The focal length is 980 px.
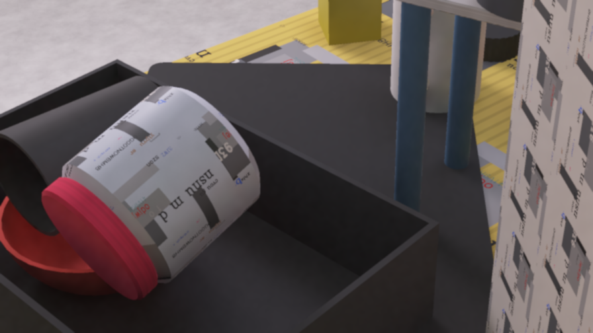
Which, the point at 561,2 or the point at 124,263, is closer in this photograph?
the point at 561,2

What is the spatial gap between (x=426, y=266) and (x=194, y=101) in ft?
0.550

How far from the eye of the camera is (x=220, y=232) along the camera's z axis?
0.557 m

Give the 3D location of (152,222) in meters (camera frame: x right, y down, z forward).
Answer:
(-0.075, 0.030, 0.513)

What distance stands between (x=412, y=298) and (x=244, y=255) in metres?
0.132

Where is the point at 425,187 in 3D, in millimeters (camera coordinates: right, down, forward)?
(95, 15, 723)

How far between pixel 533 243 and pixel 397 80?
0.378 m

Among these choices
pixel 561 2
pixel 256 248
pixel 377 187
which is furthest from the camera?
pixel 377 187

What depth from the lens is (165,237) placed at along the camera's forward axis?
51.9 centimetres

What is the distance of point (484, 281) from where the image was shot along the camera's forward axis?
63.8 cm

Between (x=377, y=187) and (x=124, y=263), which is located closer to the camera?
(x=124, y=263)

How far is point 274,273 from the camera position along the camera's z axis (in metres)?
0.645

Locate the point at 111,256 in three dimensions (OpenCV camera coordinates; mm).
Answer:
(-97, 47, 514)

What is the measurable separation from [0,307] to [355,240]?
0.220 meters

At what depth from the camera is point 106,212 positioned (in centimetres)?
50.9

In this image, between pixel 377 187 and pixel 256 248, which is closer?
pixel 256 248

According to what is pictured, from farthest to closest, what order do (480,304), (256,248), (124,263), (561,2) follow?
(256,248) > (480,304) > (124,263) > (561,2)

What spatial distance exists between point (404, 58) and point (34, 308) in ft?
0.872

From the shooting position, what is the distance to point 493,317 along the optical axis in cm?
53.1

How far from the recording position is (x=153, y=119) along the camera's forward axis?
535 mm

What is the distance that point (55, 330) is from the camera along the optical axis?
1.676ft

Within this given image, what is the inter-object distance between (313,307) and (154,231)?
145mm

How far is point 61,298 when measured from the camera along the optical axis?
2.069 feet
